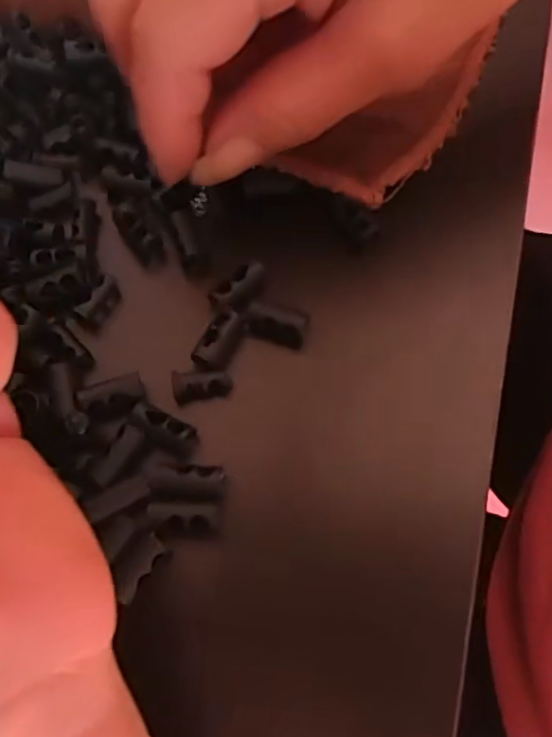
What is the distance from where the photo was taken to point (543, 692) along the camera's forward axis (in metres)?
0.264

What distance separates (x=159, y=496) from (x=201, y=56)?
11.1cm

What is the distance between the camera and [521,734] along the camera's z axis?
10.45 inches

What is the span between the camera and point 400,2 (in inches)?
5.87

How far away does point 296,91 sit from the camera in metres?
0.166

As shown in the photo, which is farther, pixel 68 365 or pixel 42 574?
pixel 68 365

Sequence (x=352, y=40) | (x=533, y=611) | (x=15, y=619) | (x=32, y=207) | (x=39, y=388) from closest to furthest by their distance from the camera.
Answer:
(x=15, y=619) < (x=352, y=40) < (x=39, y=388) < (x=32, y=207) < (x=533, y=611)

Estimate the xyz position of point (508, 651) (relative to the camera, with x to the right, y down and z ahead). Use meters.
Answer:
(0.101, 0.122, 0.279)

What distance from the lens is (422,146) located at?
0.215 m

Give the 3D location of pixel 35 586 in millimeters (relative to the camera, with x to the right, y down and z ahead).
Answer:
(-40, 36, 105)

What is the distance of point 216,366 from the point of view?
0.621ft

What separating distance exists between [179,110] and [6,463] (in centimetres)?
9.8

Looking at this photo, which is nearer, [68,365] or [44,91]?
[68,365]

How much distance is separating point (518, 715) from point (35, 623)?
24.2 centimetres

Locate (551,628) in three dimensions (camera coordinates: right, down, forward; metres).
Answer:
(0.115, 0.109, 0.270)

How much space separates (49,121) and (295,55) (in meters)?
0.097

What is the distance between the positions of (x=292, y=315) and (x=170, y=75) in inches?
2.89

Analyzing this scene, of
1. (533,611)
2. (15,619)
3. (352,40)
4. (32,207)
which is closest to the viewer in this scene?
(15,619)

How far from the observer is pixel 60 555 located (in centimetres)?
11.6

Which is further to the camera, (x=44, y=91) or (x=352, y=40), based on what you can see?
(x=44, y=91)

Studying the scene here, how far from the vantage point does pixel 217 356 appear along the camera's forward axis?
18.9 centimetres

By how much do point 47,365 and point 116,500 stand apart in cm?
4.6

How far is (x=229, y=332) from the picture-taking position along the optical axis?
0.190 metres
